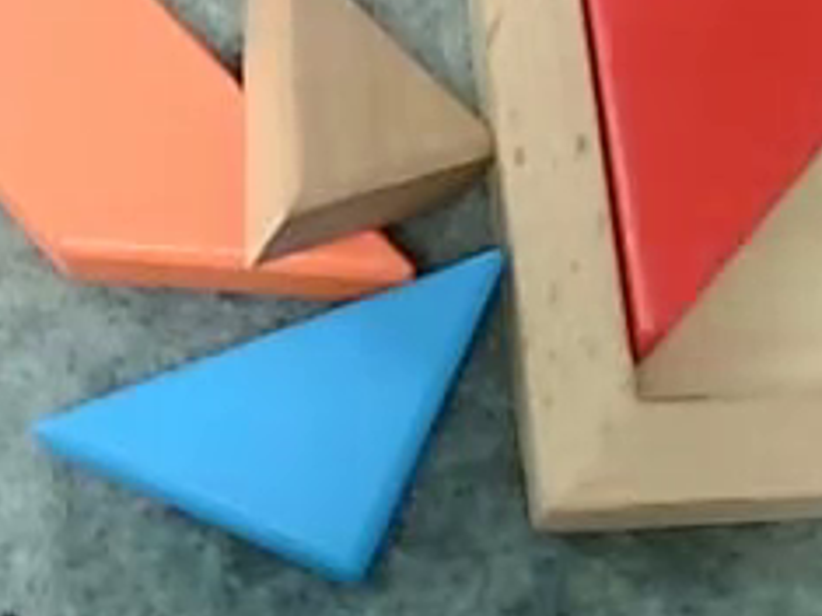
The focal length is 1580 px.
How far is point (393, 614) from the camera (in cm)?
15.1
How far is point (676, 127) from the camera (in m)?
0.148
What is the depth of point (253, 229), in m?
0.149
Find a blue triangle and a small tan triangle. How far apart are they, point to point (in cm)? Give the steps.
Blue triangle: at (281, 439), depth ≈ 14.7 cm
Small tan triangle: at (358, 141), depth ≈ 14.8 cm
Difference in the image plane ≈ 2.9 cm
Depth difference = 14.8 - 14.7 = 0.1 cm
Total distance = √(difference in the image plane² + depth difference²) = √(2.9² + 0.1²) = 2.9 cm
